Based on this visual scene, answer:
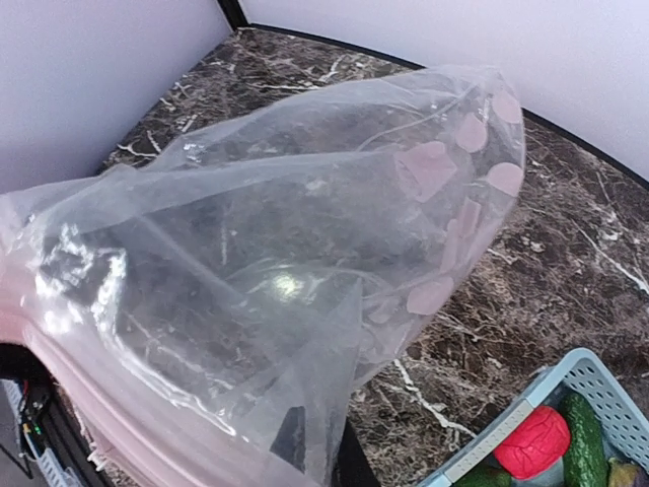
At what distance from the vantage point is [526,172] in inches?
13.92

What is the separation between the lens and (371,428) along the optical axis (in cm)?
29.3

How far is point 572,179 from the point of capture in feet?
1.102

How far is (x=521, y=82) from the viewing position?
37.3 centimetres

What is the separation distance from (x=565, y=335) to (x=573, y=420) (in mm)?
90

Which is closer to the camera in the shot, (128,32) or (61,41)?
(61,41)

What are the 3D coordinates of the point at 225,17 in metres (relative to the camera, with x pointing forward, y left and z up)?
(0.642, 0.199, 0.502)

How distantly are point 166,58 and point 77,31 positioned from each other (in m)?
0.203

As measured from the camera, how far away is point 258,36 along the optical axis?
0.584 metres

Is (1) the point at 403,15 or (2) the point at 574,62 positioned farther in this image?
(1) the point at 403,15

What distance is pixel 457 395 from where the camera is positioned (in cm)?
28.7

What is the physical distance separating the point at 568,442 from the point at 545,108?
403 mm

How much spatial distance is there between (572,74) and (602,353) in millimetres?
321

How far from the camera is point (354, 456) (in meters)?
0.066

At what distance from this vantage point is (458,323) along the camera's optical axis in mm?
313

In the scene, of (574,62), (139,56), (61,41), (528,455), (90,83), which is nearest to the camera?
(528,455)

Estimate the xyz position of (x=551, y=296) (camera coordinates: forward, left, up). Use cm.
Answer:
(29.7, -24.1, -5.4)

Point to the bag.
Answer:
(284, 254)
